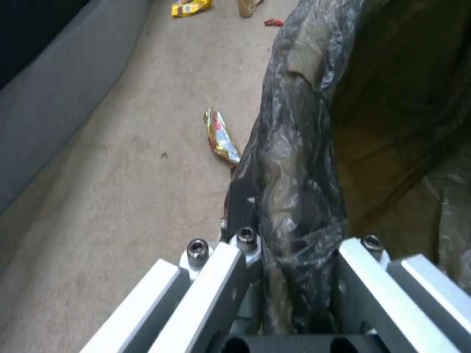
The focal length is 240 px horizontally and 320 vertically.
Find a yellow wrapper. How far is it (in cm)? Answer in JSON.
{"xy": [220, 138], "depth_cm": 59.6}
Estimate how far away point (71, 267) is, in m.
0.47
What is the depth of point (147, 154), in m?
0.62
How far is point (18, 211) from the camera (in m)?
0.56
